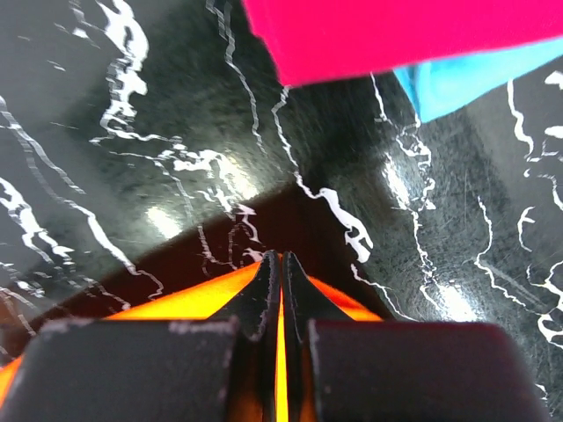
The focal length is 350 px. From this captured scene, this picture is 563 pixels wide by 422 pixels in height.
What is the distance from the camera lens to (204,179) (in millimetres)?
189

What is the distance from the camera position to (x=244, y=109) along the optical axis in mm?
167

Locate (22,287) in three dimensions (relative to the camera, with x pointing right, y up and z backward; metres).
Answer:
(-0.196, -0.054, -0.254)

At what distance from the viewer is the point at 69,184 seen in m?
0.202

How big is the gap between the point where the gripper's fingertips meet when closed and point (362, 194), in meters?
0.061

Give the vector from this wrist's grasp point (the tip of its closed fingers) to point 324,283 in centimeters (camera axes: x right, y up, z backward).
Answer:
(2.6, -2.3, -6.4)

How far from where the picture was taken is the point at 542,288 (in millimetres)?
194

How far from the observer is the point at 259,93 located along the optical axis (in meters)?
0.162

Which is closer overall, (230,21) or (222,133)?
(230,21)

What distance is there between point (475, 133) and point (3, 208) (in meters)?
0.278

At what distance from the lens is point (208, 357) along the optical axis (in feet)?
0.104

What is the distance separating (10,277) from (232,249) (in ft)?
0.581

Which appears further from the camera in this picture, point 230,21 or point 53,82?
point 53,82

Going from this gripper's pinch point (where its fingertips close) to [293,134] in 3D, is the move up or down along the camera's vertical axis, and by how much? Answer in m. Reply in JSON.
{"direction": "up", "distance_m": 0.059}

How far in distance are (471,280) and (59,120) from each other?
246 millimetres

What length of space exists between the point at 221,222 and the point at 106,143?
75mm

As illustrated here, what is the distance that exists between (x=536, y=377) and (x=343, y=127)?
216 mm

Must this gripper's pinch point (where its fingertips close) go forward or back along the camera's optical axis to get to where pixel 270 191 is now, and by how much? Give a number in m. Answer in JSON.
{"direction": "forward", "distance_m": 0.038}

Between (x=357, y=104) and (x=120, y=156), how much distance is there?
12.9cm

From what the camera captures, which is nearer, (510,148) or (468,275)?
(510,148)

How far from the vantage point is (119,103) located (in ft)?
0.570

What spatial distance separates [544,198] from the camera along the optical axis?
168 mm

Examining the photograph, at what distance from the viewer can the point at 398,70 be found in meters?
0.143

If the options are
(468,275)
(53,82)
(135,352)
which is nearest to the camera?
(135,352)

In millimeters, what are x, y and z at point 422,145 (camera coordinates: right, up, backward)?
(66, 33, -164)

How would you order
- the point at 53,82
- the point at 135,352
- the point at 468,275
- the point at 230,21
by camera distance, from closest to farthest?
the point at 135,352
the point at 230,21
the point at 53,82
the point at 468,275

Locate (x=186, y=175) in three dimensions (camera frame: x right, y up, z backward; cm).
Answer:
(-5.4, 2.2, -18.9)
